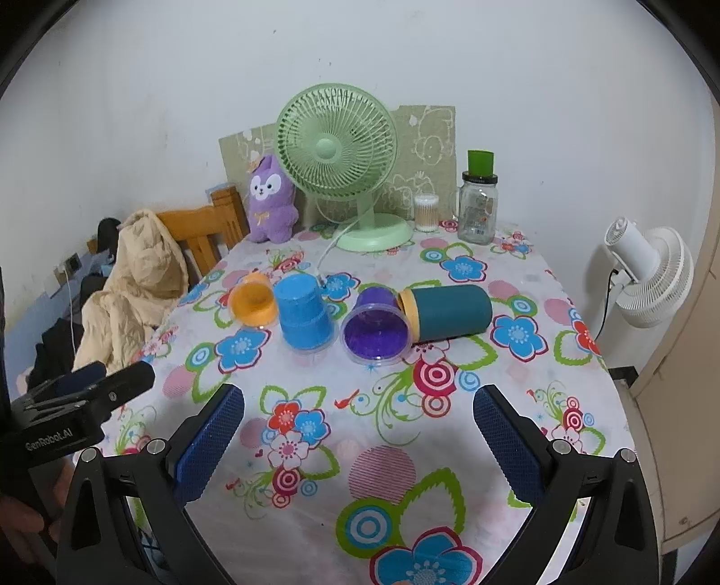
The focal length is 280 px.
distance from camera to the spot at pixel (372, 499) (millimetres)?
193 mm
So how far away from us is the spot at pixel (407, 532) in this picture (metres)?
0.166 m
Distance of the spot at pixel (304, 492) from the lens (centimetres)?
20.2 cm
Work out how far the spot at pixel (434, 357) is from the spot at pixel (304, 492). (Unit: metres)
0.204 m
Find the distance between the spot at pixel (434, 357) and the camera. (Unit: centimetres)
31.1 cm
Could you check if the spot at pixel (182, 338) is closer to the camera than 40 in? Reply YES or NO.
YES
